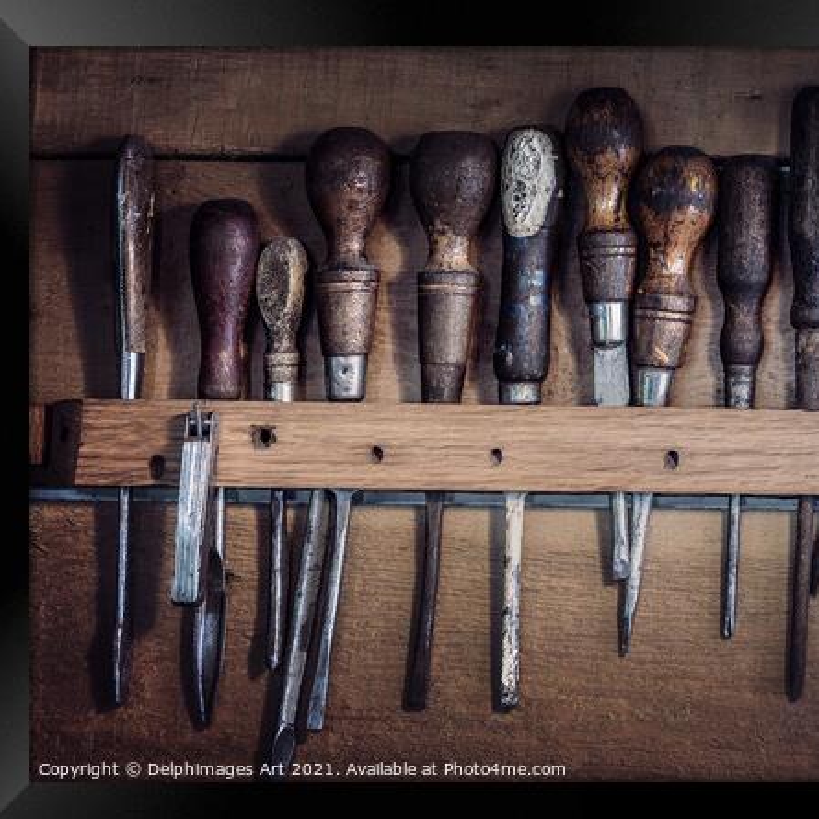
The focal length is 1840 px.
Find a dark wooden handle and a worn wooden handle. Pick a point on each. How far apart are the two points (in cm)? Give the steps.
Dark wooden handle: at (449, 253), depth: about 81.5 cm
Worn wooden handle: at (529, 260), depth: about 80.9 cm
Offset in the image plane: about 3.5 cm
Depth offset = 81.5 - 80.9 = 0.6 cm
Straight-line distance = sqrt(offset in the image plane^2 + depth offset^2) = sqrt(3.5^2 + 0.6^2) = 3.6 cm
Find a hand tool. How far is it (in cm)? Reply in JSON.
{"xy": [814, 302], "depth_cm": 80.8}
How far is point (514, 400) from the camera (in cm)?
81.1
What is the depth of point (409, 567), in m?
0.830
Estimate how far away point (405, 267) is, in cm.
83.7
